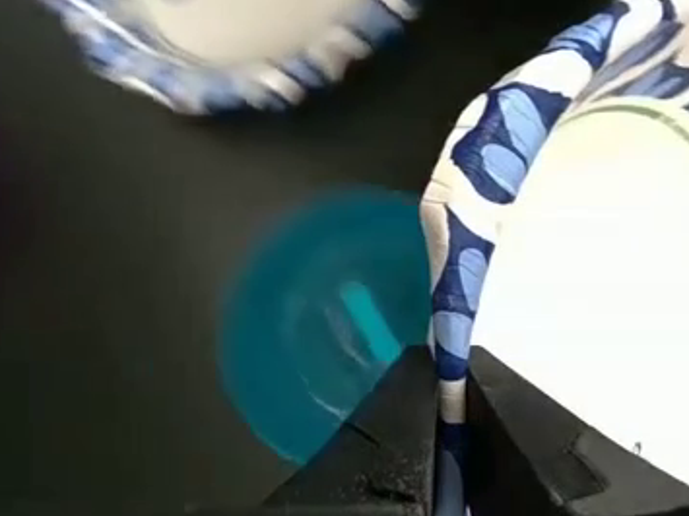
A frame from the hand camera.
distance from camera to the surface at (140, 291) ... 12.5 in
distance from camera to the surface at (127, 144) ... 12.7 in
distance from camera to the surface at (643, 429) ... 6.2 in
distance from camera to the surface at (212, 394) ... 12.2 in
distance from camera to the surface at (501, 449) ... 2.9 in
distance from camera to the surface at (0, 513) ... 12.7 in
